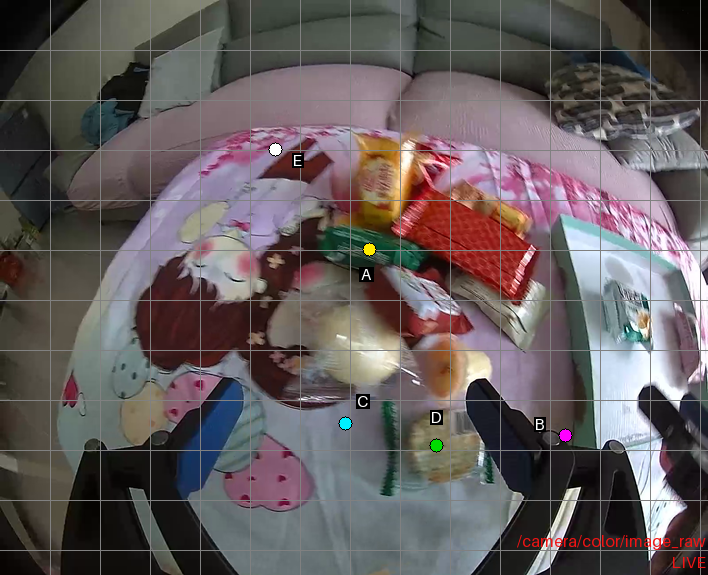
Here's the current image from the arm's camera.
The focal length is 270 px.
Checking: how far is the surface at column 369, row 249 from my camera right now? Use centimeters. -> 20.1 cm
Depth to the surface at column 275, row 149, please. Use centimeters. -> 33.8 cm
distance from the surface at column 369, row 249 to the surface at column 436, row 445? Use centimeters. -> 14.5 cm
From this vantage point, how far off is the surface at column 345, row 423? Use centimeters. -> 17.5 cm
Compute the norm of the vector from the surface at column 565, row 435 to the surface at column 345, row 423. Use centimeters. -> 17.9 cm
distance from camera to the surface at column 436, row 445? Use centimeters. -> 14.7 cm
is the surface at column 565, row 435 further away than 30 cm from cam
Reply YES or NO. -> NO
